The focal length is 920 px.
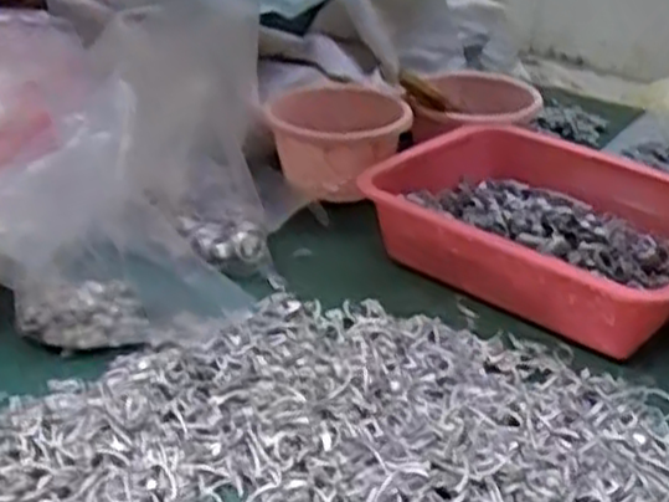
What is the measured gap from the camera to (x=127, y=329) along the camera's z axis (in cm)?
69.0

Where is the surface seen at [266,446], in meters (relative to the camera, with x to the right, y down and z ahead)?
(-0.043, 0.124, 0.589)

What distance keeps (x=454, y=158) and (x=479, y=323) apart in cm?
18.3

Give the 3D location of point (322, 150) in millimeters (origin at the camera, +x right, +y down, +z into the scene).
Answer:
(-11, -92, 850)

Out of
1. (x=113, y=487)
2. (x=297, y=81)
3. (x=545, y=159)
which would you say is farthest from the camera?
(x=297, y=81)

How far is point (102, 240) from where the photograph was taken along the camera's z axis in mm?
756

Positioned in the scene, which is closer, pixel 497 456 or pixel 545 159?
pixel 497 456

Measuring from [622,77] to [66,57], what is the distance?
144.2 cm

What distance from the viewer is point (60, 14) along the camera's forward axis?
1.024 metres

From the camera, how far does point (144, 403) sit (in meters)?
0.598

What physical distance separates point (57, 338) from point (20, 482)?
15.6cm

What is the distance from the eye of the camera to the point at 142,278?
708 millimetres

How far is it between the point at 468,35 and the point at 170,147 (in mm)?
413

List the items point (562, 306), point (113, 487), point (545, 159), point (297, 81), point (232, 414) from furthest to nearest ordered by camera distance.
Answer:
point (297, 81) → point (545, 159) → point (562, 306) → point (232, 414) → point (113, 487)

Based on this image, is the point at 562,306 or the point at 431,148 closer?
the point at 562,306

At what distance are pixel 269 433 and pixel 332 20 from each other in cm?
51.2

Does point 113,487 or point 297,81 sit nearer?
point 113,487

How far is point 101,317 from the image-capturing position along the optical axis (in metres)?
0.703

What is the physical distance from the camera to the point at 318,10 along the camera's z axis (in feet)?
3.044

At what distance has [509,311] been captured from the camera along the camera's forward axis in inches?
29.00

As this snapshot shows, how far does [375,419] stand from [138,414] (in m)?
0.153

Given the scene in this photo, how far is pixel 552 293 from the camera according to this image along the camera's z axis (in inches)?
28.02

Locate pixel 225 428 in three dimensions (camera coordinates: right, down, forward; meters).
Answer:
(-0.071, 0.115, 0.603)
